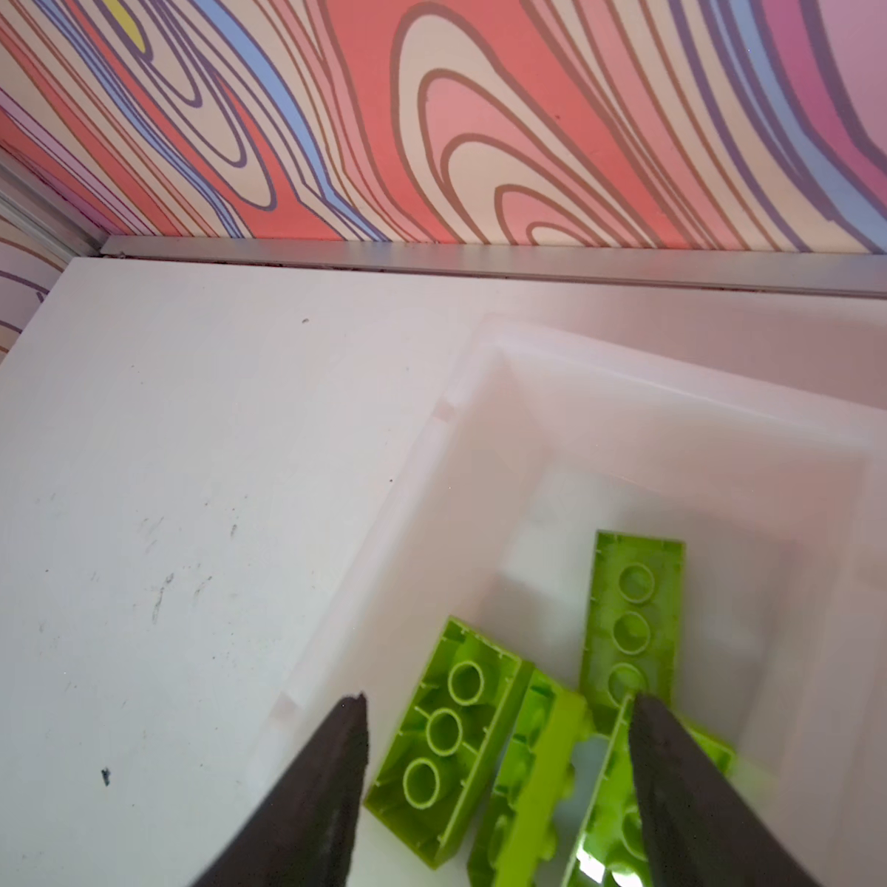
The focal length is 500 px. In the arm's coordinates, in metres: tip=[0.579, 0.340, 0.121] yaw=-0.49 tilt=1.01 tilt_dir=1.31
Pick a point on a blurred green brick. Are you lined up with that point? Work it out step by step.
Blurred green brick: pixel (608, 814)
Where the gripper would land if lowered straight down: (560, 725)
Error right in the image ~ 0.010 m
Error up in the image ~ -0.022 m
Image right, in the arm's axes = (cos(yaw), sin(yaw)) = (cos(-0.49), sin(-0.49)) = (0.882, -0.471)
Image up, in the arm's axes = (-sin(yaw), cos(yaw)) = (0.471, 0.882)
Move = error right * image right + error up * image up = 0.010 * (0.882, -0.471) + (-0.022) * (0.471, 0.882) = (-0.002, -0.024) m
Goal = tip + move = (0.579, 0.340) + (-0.002, -0.024) = (0.577, 0.316) m
Length of the move = sqrt((-0.002)**2 + (-0.024)**2) = 0.024 m
Lined up (within 0.02 m)? 0.024 >= 0.02, so no
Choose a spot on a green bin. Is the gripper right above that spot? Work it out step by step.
Green bin: pixel (692, 415)
Where the gripper would land if lowered straight down: (560, 725)
Error right in the image ~ 0.050 m
Error up in the image ~ 0.068 m
Image right, in the arm's axes = (cos(yaw), sin(yaw)) = (cos(-0.49), sin(-0.49)) = (0.882, -0.471)
Image up, in the arm's axes = (-sin(yaw), cos(yaw)) = (0.471, 0.882)
Move = error right * image right + error up * image up = 0.050 * (0.882, -0.471) + 0.068 * (0.471, 0.882) = (0.076, 0.036) m
Goal = tip + move = (0.579, 0.340) + (0.076, 0.036) = (0.655, 0.376) m
Length of the move = sqrt(0.076**2 + 0.036**2) = 0.084 m
Lined up (within 0.02 m)? 0.084 >= 0.02, so no
